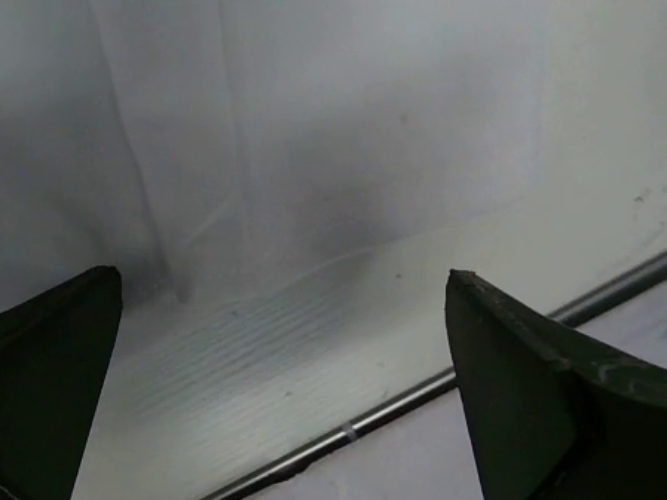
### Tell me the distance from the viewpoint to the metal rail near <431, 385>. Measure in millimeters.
253 mm

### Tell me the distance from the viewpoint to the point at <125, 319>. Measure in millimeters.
167 mm

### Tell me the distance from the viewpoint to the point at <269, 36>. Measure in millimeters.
134 mm

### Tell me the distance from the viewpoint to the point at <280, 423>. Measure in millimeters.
228 mm

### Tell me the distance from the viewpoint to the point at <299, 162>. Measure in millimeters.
159 mm

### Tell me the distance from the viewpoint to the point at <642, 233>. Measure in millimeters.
254 mm

